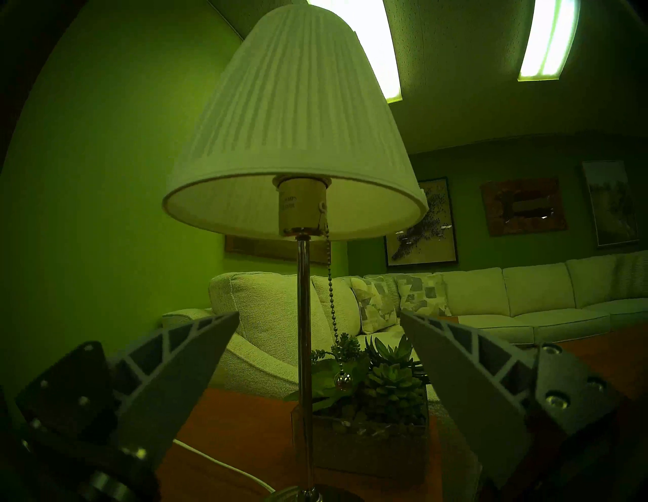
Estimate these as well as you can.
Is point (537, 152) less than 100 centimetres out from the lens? No
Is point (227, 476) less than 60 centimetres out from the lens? Yes
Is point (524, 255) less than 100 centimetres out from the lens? No
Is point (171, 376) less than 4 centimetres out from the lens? No
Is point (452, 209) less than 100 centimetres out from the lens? No
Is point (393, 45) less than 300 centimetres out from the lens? Yes
